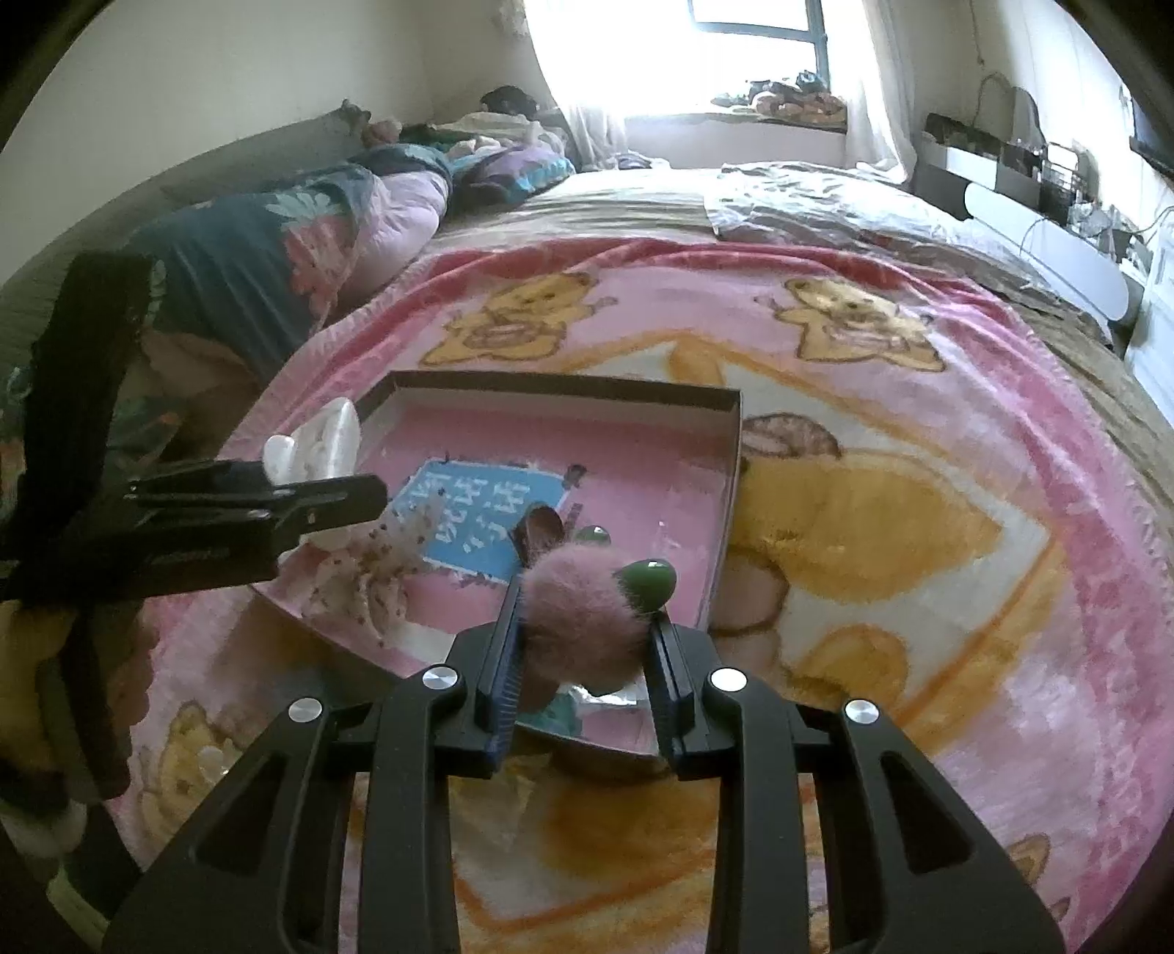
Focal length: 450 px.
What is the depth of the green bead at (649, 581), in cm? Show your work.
Real size ≈ 1.3 cm
Edges: (639, 561), (663, 608)
Size in pixels = sqrt((663 - 639)^2 + (608 - 561)^2) = 53 px
Depth = focal length * real size / size in pixels = 450 * 1.3 / 53 = 11.0 cm
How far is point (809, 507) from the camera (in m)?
0.249
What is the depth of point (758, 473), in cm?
27.5
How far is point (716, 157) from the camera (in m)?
2.016
